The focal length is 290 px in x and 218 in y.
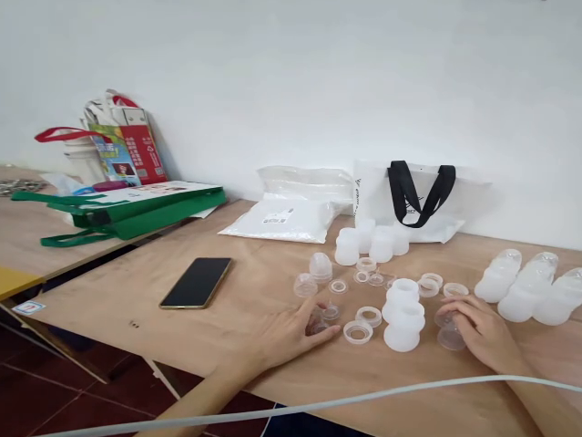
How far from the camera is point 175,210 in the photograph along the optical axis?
84.2 centimetres

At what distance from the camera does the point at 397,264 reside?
1.948 ft

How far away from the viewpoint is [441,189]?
518 mm

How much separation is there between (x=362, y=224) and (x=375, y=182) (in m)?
0.12

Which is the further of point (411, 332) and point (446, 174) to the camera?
point (446, 174)

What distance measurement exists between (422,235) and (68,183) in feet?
3.18

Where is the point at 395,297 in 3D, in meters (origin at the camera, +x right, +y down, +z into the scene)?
(0.149, 0.149, 0.387)

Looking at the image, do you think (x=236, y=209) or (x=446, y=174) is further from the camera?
(x=236, y=209)

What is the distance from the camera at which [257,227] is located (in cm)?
74.3

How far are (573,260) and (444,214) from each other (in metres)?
0.32

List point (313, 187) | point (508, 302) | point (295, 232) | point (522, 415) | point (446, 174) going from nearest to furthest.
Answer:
point (522, 415), point (508, 302), point (446, 174), point (295, 232), point (313, 187)

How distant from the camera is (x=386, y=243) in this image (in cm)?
58.9

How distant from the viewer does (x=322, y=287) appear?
1.779 ft

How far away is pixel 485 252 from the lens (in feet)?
2.09

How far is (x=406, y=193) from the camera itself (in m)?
0.53

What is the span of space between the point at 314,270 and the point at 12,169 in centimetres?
154.4

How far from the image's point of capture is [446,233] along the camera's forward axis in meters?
0.64

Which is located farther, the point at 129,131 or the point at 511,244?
the point at 129,131

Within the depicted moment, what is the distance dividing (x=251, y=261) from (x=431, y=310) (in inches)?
15.36

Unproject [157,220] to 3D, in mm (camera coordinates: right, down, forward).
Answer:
(-323, 10, 807)

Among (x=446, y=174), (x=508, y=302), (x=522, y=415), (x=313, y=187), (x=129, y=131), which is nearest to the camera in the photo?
(x=522, y=415)

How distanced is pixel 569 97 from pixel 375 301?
142.1 centimetres

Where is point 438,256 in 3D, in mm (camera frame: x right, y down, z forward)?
(339, 115, 615)
